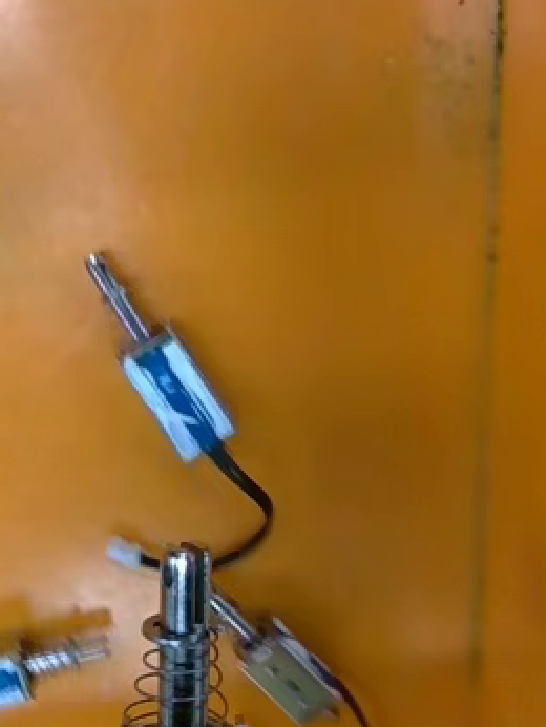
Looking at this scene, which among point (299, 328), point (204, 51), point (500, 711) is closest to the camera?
point (204, 51)

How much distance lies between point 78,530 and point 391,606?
3.66 inches

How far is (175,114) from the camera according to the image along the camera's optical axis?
7.51 inches

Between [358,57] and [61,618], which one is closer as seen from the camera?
[358,57]

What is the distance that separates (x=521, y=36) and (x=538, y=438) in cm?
9.2

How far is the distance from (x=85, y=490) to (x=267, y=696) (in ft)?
0.282

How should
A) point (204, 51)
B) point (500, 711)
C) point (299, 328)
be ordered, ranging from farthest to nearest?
point (500, 711)
point (299, 328)
point (204, 51)

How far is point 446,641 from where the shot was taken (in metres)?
0.247

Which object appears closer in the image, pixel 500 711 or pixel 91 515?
pixel 91 515

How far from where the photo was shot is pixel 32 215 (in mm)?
191

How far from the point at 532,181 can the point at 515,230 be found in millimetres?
13

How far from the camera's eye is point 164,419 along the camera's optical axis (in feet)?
0.636

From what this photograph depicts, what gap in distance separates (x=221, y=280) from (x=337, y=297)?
2.9 centimetres

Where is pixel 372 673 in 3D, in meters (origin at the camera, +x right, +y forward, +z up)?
(0.030, 0.245, -0.093)

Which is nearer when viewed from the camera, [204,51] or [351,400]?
[204,51]

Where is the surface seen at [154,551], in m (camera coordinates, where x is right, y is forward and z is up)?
(-0.032, 0.221, -0.051)

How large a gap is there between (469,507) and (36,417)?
121mm

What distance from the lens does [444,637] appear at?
0.807 feet

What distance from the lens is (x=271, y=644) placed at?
0.220m

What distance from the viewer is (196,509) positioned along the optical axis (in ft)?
0.719

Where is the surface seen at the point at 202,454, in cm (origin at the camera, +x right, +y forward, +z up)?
(-1.9, 21.6, -2.4)

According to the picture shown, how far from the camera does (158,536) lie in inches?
8.65

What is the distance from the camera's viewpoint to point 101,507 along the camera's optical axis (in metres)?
0.214
